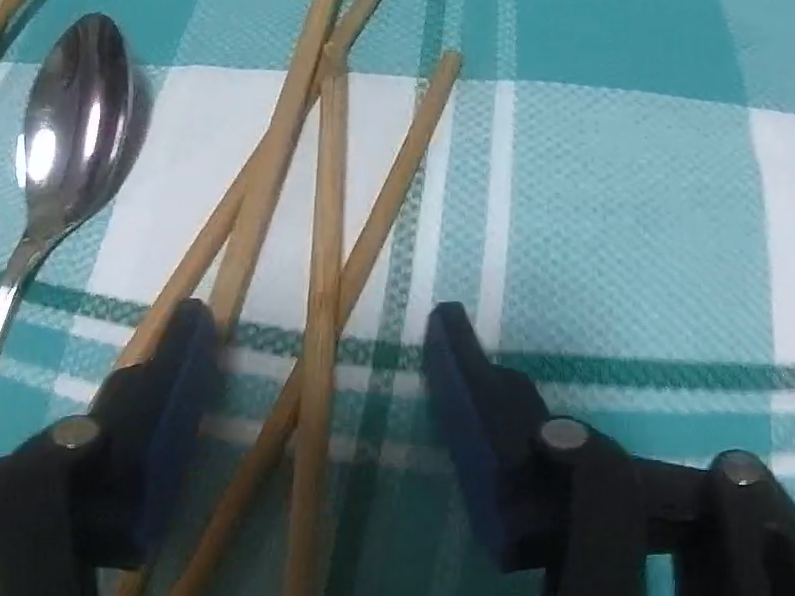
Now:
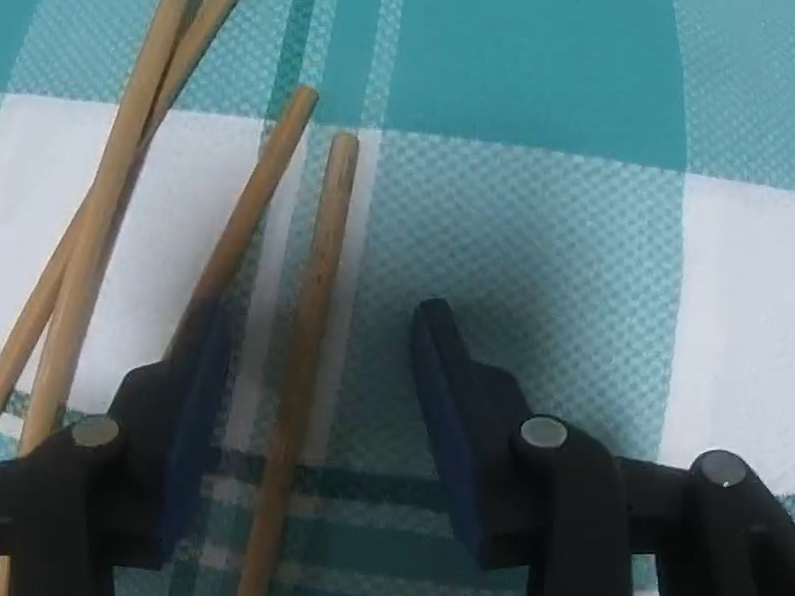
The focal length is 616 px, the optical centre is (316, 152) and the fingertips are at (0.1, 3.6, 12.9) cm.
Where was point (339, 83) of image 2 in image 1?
[474, 52]
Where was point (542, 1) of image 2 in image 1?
out of view
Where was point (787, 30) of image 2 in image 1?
out of view
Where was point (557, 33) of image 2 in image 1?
[635, 16]
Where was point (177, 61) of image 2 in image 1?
[337, 33]
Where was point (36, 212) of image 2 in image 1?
[208, 156]
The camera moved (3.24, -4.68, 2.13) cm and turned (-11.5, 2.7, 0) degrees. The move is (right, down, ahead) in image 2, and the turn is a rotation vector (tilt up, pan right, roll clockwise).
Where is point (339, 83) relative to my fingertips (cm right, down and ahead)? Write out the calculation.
In image 1: (474, 52)
Lens distortion: small
Without the rotation = (474, 52) rotated by (11.5, -2.7, 0) degrees = (451, -79)
Disparity in y = -79 - 83 = -162 px
Pixels from centre = -79 - 152 = -231 px
Depth = (focal length * move down - pixels from centre * move ahead) / disparity = (616 * (-4.68) - (-231) * 2.13) / (-162) = (-2882.88 - (-492.03)) / (-162) = -2390.85 / (-162) = 14.8 cm
Right of the camera = (x - centre x) * depth / focal length = (339 - 316) * 14.8 / 616 = 0.6 cm
Down from the camera = (y - centre y) * depth / focal length = (83 - 152) * 14.8 / 616 = -1.7 cm
From the fingertips = (right, down, depth) - fingertips = (0.6, -1.7, 14.8) - (0.1, 3.6, 12.9) = (0.5, -5.3, 1.9) cm
Between the fingers? no
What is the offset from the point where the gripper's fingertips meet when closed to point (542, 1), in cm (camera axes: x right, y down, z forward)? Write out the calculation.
In image 1: out of view, so can't triangulate
Depth by eye: about 14.5 cm
Right of the camera: about 5.7 cm
Down from the camera: about -3.8 cm
From the fingertips = (right, down, depth) - fingertips = (5.7, -3.8, 14.5) - (0.1, 3.6, 12.9) = (5.6, -7.4, 1.6) cm
Between the fingers? no
